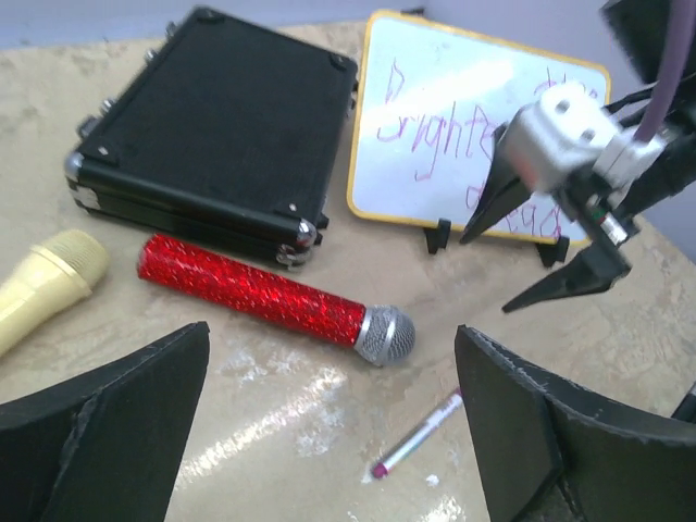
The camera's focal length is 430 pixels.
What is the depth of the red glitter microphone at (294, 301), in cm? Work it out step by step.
Real size ≈ 22.7 cm
Edges: (143, 246), (413, 346)
Size in the image = √((413 − 143)² + (346 − 246)²) = 288 px
Distance = focal length × real size / size in the image = 430 × 22.7 / 288 = 33.9 cm
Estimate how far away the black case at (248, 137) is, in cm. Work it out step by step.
Real size ≈ 20.7 cm
Edges: (110, 100), (333, 161)
Size in the image = √((333 − 110)² + (161 − 100)²) = 231 px
Distance = focal length × real size / size in the image = 430 × 20.7 / 231 = 38.5 cm
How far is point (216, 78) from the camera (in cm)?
42.8
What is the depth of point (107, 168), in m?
0.332
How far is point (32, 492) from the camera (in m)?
0.056
